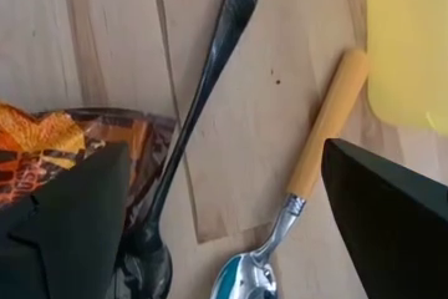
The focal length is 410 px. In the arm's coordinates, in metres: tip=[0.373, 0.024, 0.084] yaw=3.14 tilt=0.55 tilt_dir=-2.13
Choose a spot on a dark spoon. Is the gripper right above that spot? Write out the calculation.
Dark spoon: at (197, 107)
Going straight down, the gripper lands at: (161, 151)
Gap right in the picture ≈ 0.018 m
Gap up in the picture ≈ 0.021 m
Picture right, in the arm's axes = (cos(yaw), sin(yaw)) = (cos(3.14), sin(3.14)) = (-1.000, 0.002)
Picture up, in the arm's axes = (-sin(yaw), cos(yaw)) = (-0.002, -1.000)
Move = gap right * picture right + gap up * picture up = 0.018 * (-1.000, 0.002) + 0.021 * (-0.002, -1.000) = (-0.018, -0.021) m
New position = tip + move = (0.373, 0.024) + (-0.018, -0.021) = (0.355, 0.003) m
Distance to move = sqrt((-0.018)^2 + (-0.021)^2) = 0.028 m
Lined up (within 0.02 m)? 0.028 >= 0.02, so no
